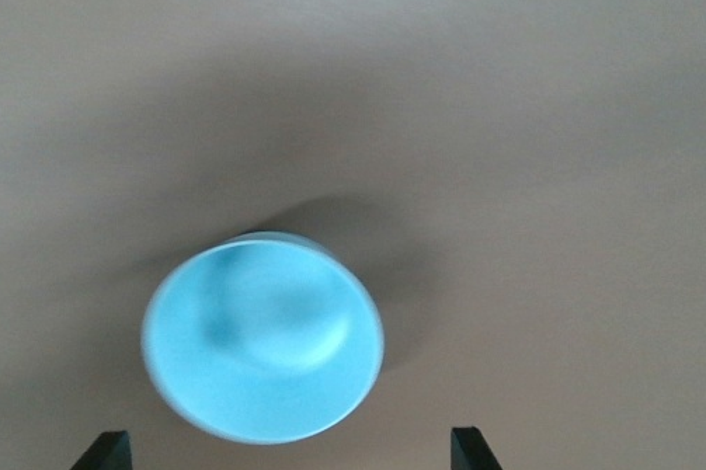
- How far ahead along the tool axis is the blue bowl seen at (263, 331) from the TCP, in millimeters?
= 156
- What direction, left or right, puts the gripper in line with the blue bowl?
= left
